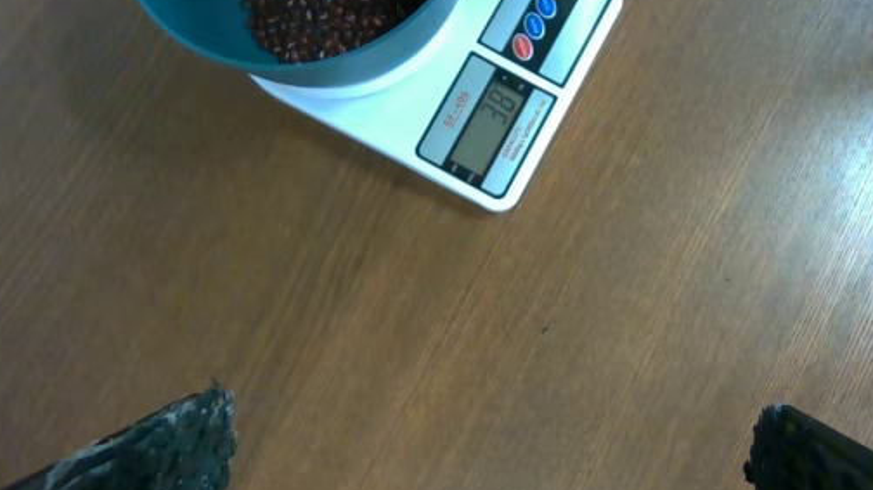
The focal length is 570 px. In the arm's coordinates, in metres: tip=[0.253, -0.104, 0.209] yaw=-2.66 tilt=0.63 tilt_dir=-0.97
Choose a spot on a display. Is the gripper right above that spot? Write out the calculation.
Display: at (497, 109)
Going straight down, the gripper lands at: (534, 360)
Offset right in the image ≈ -0.020 m
Offset up in the image ≈ 0.139 m
Image right, in the arm's axes = (cos(yaw), sin(yaw)) = (cos(-2.66), sin(-2.66)) = (-0.886, -0.463)
Image up, in the arm's axes = (-sin(yaw), cos(yaw)) = (0.463, -0.886)
Move = offset right × image right + offset up × image up = -0.020 × (-0.886, -0.463) + 0.139 × (0.463, -0.886) = (0.082, -0.114) m
Goal = tip + move = (0.253, -0.104) + (0.082, -0.114) = (0.335, -0.218) m
Distance to move = √(0.082² + (-0.114)²) = 0.140 m
Lined up (within 0.02 m)? 0.140 ≥ 0.02, so no
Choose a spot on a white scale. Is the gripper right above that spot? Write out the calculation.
White scale: at (459, 115)
Going straight down, the gripper lands at: (534, 360)
Offset right in the image ≈ -0.041 m
Offset up in the image ≈ 0.135 m
Image right, in the arm's axes = (cos(yaw), sin(yaw)) = (cos(-2.66), sin(-2.66)) = (-0.886, -0.463)
Image up, in the arm's axes = (-sin(yaw), cos(yaw)) = (0.463, -0.886)
Move = offset right × image right + offset up × image up = -0.041 × (-0.886, -0.463) + 0.135 × (0.463, -0.886) = (0.099, -0.101) m
Goal = tip + move = (0.253, -0.104) + (0.099, -0.101) = (0.352, -0.205) m
Distance to move = √(0.099² + (-0.101)²) = 0.141 m
Lined up (within 0.02 m)? 0.141 ≥ 0.02, so no
